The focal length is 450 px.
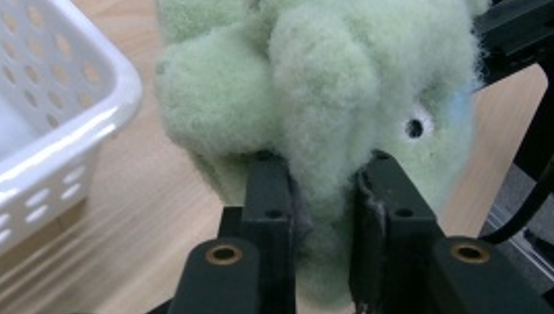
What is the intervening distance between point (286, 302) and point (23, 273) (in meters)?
0.14

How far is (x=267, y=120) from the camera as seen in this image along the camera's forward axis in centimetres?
8.7

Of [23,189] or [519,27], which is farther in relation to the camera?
[519,27]

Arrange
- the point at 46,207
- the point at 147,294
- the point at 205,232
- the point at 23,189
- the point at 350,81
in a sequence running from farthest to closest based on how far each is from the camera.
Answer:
the point at 205,232 → the point at 147,294 → the point at 46,207 → the point at 23,189 → the point at 350,81

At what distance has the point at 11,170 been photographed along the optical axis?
0.11 meters

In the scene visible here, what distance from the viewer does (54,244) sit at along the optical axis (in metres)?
0.19

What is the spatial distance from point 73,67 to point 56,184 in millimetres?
42

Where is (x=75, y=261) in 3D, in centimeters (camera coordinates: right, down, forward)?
(-8.4, 4.3, 18.8)

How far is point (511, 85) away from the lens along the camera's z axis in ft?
1.36

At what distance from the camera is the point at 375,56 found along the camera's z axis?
79 mm

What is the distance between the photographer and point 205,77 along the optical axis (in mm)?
89

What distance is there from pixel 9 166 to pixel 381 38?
0.10 meters

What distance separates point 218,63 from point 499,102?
36.9 centimetres

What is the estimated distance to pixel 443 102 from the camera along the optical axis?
0.323 feet

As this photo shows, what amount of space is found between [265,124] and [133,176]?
0.483 ft

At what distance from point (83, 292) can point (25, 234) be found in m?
0.03

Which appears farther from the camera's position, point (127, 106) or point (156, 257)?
point (156, 257)

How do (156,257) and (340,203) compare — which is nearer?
(340,203)

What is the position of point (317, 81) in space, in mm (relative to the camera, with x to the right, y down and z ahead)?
(7, -13, 76)

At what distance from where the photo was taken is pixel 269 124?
88mm

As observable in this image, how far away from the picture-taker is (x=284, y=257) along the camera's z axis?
0.07 metres

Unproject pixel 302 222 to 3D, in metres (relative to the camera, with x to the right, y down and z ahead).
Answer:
(0.005, 0.013, 0.093)

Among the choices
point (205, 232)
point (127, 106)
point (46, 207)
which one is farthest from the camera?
point (205, 232)
